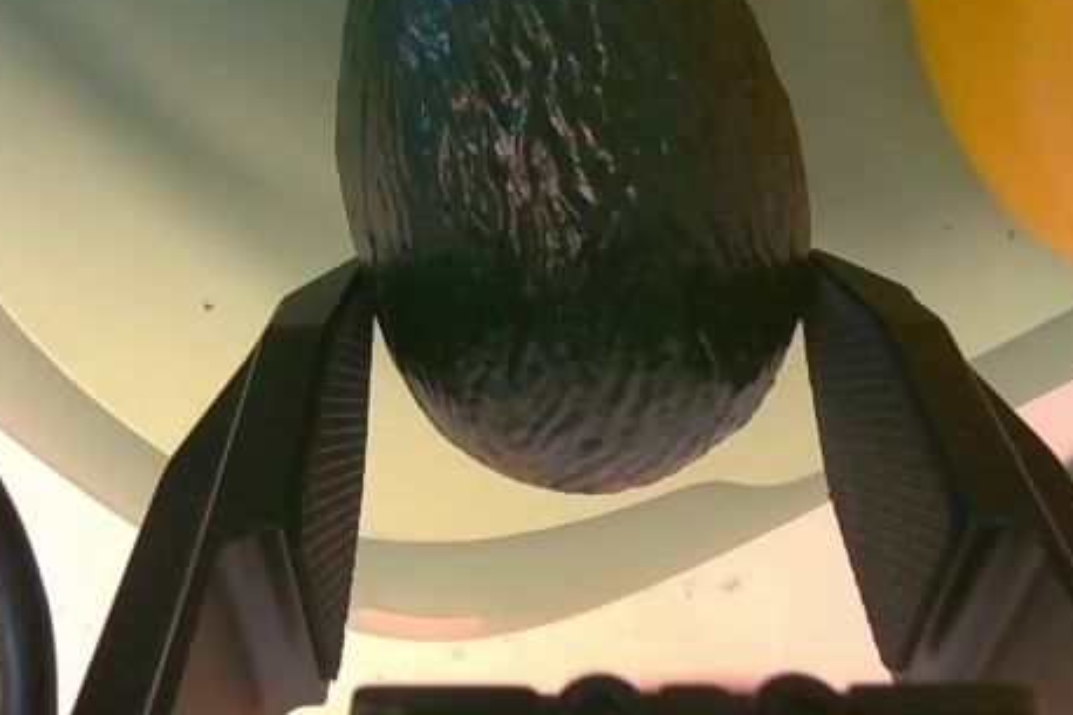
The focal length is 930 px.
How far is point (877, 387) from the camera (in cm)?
9.7
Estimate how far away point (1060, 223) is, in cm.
14.2
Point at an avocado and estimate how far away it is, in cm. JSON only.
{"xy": [577, 193], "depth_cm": 9.6}
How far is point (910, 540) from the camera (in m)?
0.087
